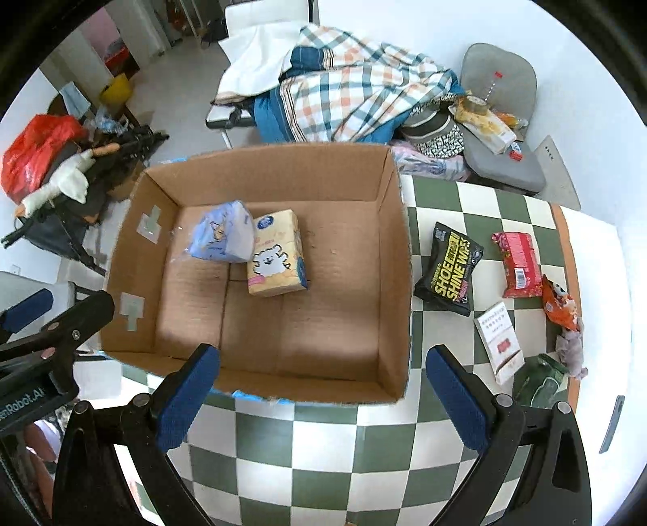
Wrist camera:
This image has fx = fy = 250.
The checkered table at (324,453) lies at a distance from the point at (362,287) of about 21.9 centimeters.
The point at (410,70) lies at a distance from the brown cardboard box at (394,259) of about 84.0 centimeters.
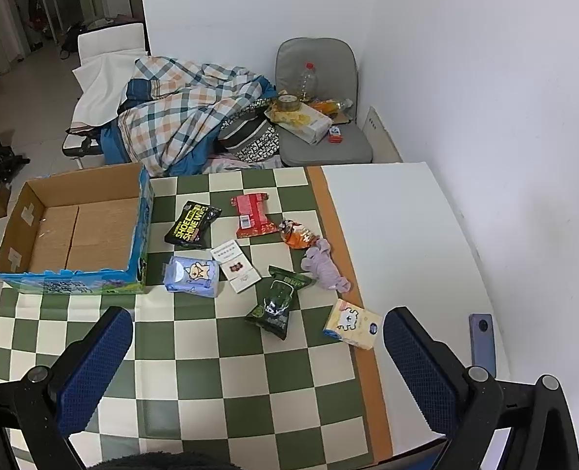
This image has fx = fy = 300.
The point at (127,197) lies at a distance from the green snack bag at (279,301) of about 42.1 centimeters.
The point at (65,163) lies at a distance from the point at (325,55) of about 171.3 centimeters.
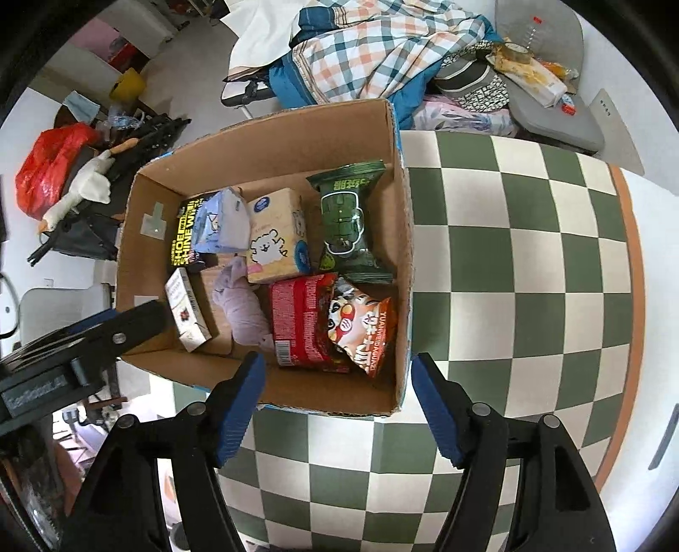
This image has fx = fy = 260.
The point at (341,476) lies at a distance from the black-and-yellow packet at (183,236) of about 37.9 centimeters.
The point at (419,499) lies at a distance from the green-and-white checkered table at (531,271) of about 31.0 centimeters.
